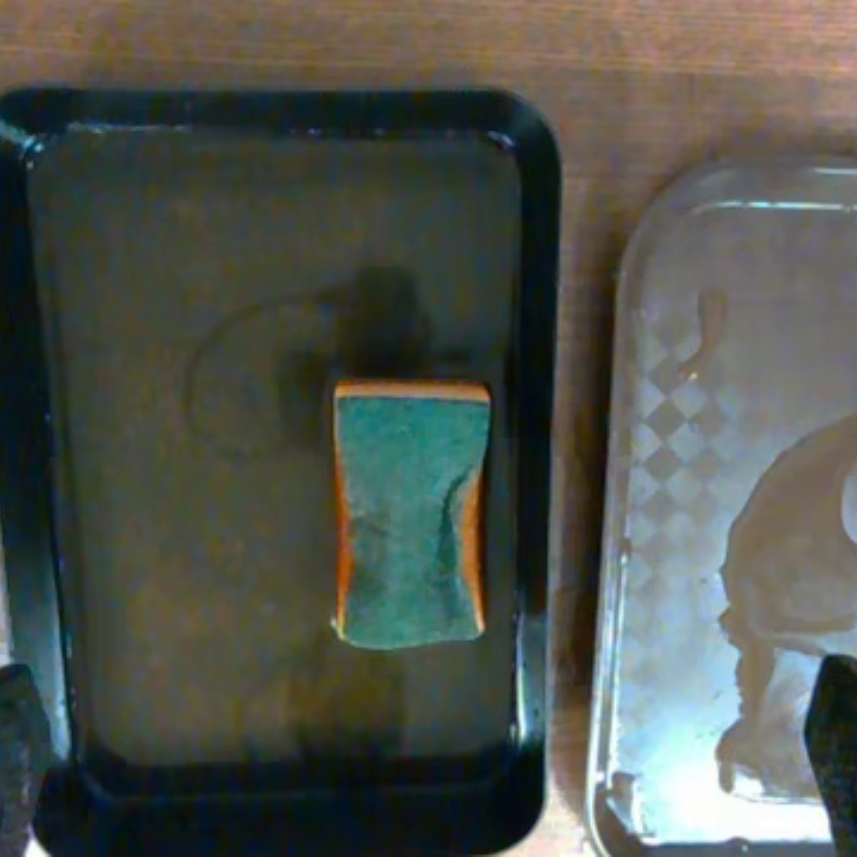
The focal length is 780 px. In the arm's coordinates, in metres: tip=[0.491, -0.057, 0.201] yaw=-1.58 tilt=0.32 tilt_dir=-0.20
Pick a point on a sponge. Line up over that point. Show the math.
Sponge: pixel (410, 510)
Going straight down, the gripper lands at: (399, 454)
Offset right in the image ≈ 0.004 m
Offset up in the image ≈ -0.021 m
Image right, in the arm's axes = (cos(yaw), sin(yaw)) = (cos(-1.58), sin(-1.58)) = (-0.009, -1.000)
Image up, in the arm's axes = (-sin(yaw), cos(yaw)) = (1.000, -0.009)
Move = offset right × image right + offset up × image up = 0.004 × (-0.009, -1.000) + (-0.021) × (1.000, -0.009) = (-0.021, -0.004) m
Target = tip + move = (0.491, -0.057) + (-0.021, -0.004) = (0.470, -0.061) m
Distance to move = √((-0.021)² + (-0.004)²) = 0.021 m
Already lined up (within 0.02 m)? 0.021 ≥ 0.02, so no
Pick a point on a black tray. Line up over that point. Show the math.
Black tray: pixel (124, 358)
Going straight down, the gripper lands at: (399, 454)
Offset right in the image ≈ -0.102 m
Offset up in the image ≈ 0.031 m
Image right, in the arm's axes = (cos(yaw), sin(yaw)) = (cos(-1.58), sin(-1.58)) = (-0.009, -1.000)
Image up, in the arm's axes = (-sin(yaw), cos(yaw)) = (1.000, -0.009)
Move = offset right × image right + offset up × image up = -0.102 × (-0.009, -1.000) + 0.031 × (1.000, -0.009) = (0.032, 0.102) m
Target = tip + move = (0.491, -0.057) + (0.032, 0.102) = (0.523, 0.045) m
Distance to move = √(0.032² + 0.102²) = 0.107 m
Already lined up (within 0.02 m)? 0.107 ≥ 0.02, so no
